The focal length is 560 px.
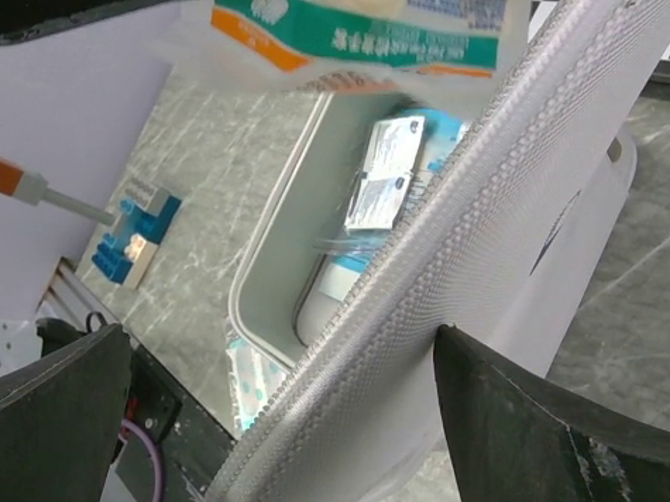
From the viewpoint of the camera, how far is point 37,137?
0.745 m

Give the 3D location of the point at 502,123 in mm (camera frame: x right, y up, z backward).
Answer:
(32, 25, -110)

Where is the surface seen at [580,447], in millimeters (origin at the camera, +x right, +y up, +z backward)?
(32, -26, -73)

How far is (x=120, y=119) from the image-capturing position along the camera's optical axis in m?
0.819

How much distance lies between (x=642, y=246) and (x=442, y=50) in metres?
0.274

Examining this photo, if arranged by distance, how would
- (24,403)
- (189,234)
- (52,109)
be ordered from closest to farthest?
(24,403) < (189,234) < (52,109)

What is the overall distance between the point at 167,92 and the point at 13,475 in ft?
2.559

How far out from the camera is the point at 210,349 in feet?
1.873

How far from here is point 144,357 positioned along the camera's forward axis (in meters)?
0.626

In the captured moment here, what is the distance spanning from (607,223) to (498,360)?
0.283 metres

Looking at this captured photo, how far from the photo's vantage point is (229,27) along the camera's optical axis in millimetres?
139

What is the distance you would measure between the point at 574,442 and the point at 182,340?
1.872ft

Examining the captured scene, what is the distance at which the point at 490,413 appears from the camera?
105mm

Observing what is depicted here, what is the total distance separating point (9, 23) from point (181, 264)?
534 millimetres

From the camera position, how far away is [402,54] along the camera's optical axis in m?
0.145

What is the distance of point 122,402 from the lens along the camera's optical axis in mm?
137

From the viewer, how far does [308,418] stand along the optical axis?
4.11 inches

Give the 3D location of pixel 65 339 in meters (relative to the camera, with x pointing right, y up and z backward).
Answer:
(-0.274, -0.090, -0.543)

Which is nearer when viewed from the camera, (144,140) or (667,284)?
(667,284)

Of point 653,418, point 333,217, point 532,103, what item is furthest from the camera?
point 333,217

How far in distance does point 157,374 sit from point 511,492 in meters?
0.561

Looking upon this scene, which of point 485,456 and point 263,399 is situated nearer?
point 485,456

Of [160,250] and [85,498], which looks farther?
[160,250]
